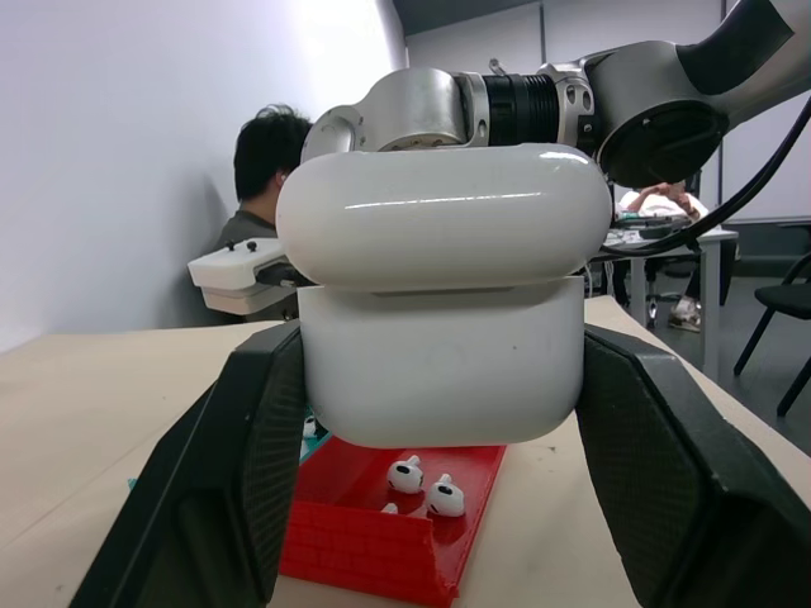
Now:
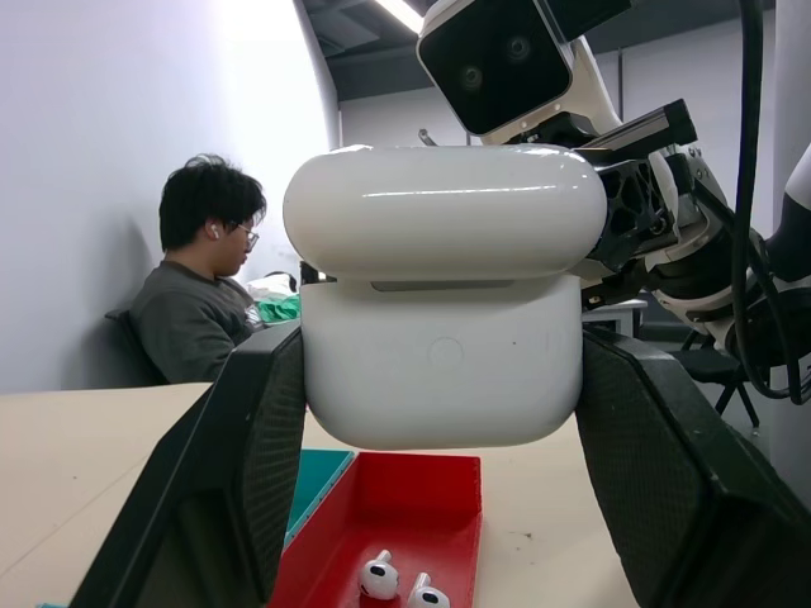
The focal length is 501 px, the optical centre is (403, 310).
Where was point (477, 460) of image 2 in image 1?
hidden
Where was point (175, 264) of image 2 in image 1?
[249, 213]
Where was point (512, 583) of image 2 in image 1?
[529, 488]
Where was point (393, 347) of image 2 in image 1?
moved
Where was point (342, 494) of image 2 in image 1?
hidden
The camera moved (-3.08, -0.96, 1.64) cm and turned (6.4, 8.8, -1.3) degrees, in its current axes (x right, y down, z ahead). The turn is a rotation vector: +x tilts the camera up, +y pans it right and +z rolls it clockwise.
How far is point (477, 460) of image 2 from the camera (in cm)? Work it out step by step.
Same point in image 1: hidden, so can't triangulate
Depth by eye ≈ 29.7 cm
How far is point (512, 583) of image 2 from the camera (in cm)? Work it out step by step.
Same point in image 1: (529, 488)
Lens distortion: small
Corrected for the turn = (529, 488) rotated by (-6.4, -8.8, 1.3) degrees = (449, 550)
Parallax in x = 449 - 512 = -63 px
Pixels from centre = 449 - 403 = 46 px
Depth = (focal length · move right - pixels from centre · move ahead) / parallax = (501 · (-3.08) - 46 · 1.64) / (-63) = (-1543.08 - 75.44) / (-63) = -1618.52 / (-63) = 25.7 cm
